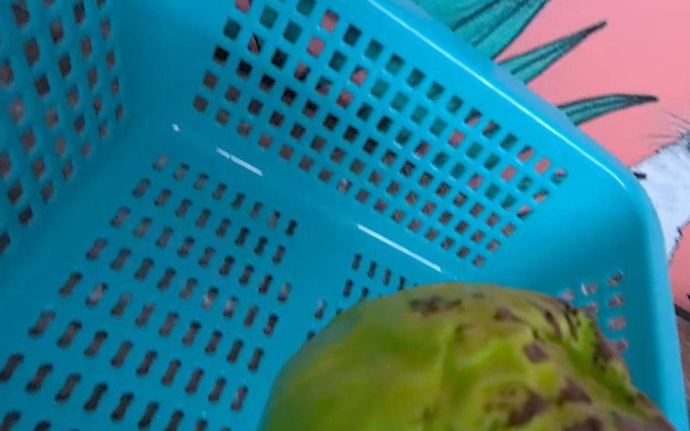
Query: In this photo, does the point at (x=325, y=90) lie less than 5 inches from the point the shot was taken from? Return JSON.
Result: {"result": false}
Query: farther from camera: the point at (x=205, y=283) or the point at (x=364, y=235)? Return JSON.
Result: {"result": "point at (x=364, y=235)"}
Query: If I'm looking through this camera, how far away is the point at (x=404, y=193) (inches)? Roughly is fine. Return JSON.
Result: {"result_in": 10}
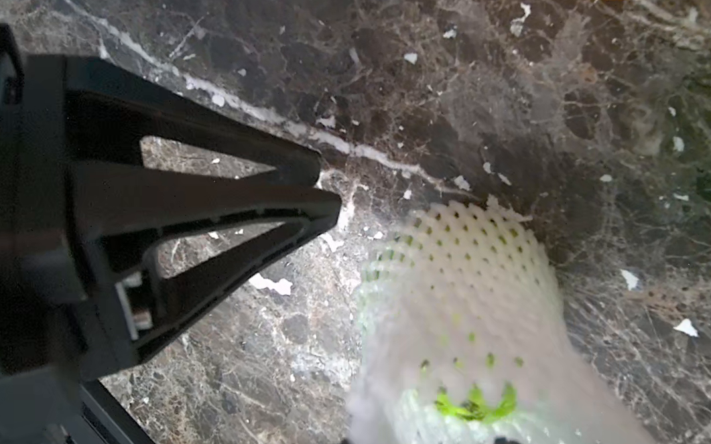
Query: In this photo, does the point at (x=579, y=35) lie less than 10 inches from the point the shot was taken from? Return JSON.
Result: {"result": true}
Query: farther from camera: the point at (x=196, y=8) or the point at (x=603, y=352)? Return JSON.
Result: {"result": "point at (x=196, y=8)"}
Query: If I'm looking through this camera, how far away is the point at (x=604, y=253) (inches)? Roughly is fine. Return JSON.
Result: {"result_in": 7}
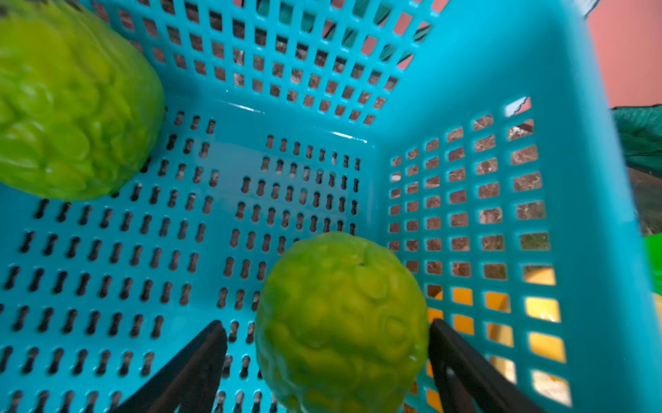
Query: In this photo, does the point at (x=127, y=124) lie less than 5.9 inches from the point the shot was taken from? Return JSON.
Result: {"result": true}
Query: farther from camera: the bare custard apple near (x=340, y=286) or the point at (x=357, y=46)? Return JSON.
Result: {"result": "point at (x=357, y=46)"}
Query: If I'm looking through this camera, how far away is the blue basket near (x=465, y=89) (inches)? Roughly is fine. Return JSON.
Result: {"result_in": 4}
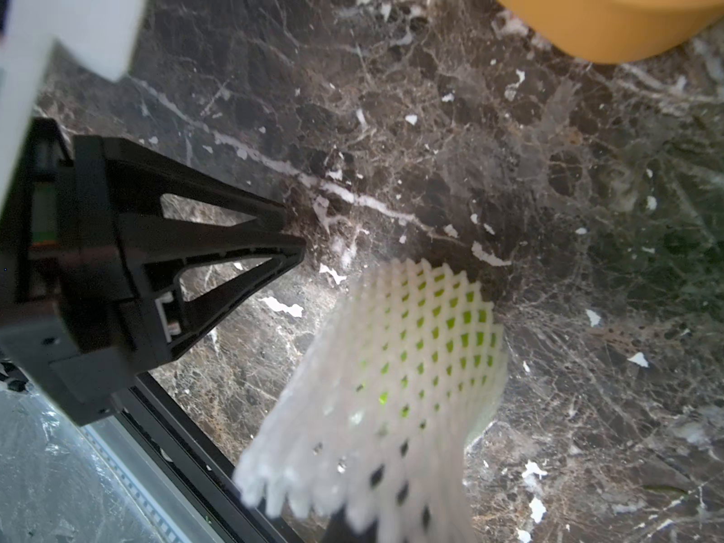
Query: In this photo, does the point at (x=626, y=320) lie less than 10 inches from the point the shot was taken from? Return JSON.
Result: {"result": true}
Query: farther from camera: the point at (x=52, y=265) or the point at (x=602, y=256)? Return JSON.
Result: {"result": "point at (x=602, y=256)"}
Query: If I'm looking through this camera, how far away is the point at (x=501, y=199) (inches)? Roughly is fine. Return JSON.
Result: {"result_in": 6}
